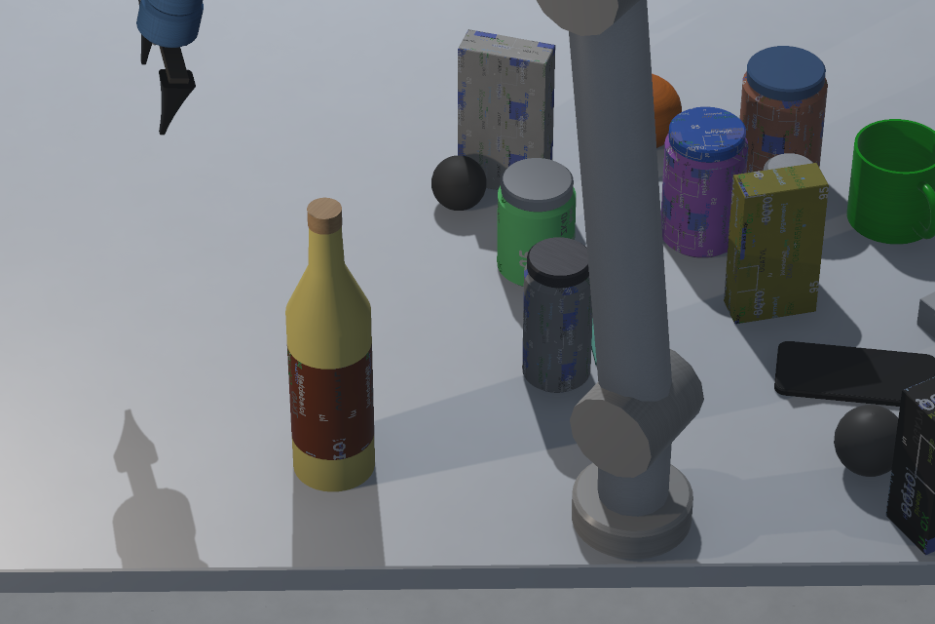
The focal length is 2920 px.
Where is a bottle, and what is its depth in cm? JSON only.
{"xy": [330, 363], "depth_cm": 257.7}
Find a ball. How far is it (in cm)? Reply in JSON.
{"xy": [459, 182], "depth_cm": 295.6}
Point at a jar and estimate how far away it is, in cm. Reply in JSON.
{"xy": [701, 179], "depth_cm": 286.7}
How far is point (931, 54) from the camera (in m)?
3.209
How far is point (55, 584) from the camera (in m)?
2.612
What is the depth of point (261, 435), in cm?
273.6
